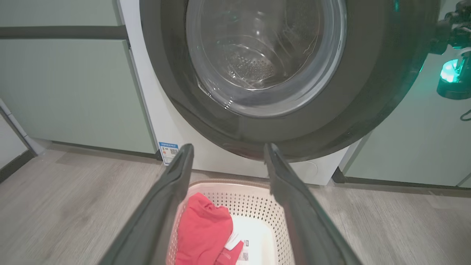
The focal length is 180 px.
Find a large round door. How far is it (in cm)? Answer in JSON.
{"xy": [368, 91], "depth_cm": 35.6}
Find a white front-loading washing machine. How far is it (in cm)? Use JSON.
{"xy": [151, 102], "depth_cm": 51.5}
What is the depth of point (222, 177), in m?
0.685
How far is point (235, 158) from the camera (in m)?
0.609
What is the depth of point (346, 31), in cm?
33.2
